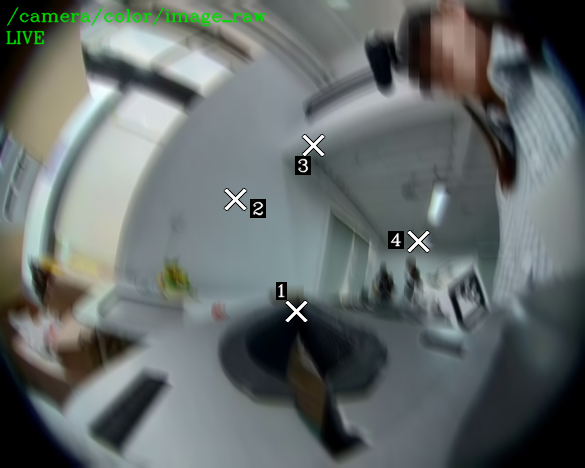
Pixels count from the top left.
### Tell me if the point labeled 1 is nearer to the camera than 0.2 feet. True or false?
False

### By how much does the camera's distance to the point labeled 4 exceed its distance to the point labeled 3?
7.3 feet

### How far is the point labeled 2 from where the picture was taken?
3.9 feet

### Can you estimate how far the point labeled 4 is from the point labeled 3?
15.2 feet

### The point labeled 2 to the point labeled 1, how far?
4.2 feet

